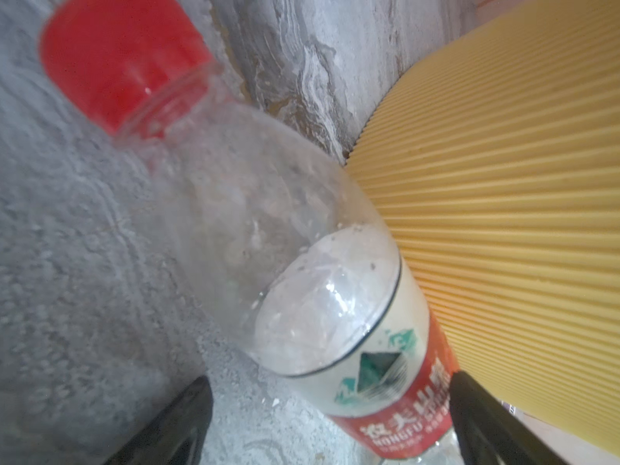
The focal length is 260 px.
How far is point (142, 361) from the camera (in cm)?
8.7
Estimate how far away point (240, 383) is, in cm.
11.2
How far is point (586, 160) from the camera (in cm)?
7.3
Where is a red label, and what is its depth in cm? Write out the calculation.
Position in the image: (398, 431)
Endpoints: (365, 446), (454, 357)
Apparent size = √((454 - 365)² + (446 - 357)²) = 126 px
Physical size ≈ 4.3 cm
Distance = focal length · physical size / apparent size = 260 · 4.3 / 126 = 8.9 cm
